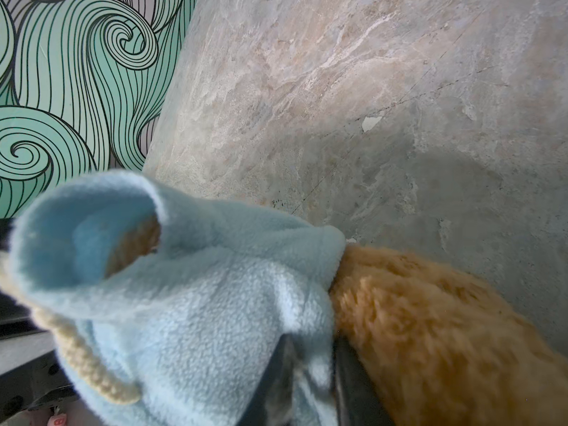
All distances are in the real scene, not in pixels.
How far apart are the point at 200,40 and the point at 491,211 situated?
0.61m

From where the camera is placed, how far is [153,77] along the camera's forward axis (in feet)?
2.06

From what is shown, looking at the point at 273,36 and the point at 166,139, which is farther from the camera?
the point at 166,139

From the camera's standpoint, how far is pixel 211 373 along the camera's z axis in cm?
9.0

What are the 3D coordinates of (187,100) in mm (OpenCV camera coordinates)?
(-197, -222, 527)

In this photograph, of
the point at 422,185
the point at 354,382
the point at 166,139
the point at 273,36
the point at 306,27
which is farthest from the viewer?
the point at 166,139

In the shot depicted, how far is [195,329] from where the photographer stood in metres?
0.09

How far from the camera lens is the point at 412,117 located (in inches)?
8.05

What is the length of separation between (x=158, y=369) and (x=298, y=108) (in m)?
0.28

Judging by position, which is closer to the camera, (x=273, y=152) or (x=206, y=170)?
(x=273, y=152)

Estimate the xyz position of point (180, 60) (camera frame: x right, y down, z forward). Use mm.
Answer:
(-237, -335, 592)

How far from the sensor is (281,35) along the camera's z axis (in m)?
0.35

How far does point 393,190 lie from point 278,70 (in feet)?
0.80

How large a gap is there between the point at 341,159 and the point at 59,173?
639mm

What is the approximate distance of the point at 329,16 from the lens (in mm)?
294

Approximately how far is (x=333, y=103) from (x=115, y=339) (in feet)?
0.86

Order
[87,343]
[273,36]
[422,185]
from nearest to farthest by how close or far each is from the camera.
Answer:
[87,343] < [422,185] < [273,36]

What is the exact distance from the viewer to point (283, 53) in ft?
1.12

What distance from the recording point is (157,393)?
0.10 meters

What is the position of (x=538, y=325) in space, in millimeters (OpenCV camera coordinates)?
(158, 66, 131)

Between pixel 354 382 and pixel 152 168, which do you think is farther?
pixel 152 168

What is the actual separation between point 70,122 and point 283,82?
0.51 metres

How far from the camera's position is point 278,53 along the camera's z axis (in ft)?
1.15
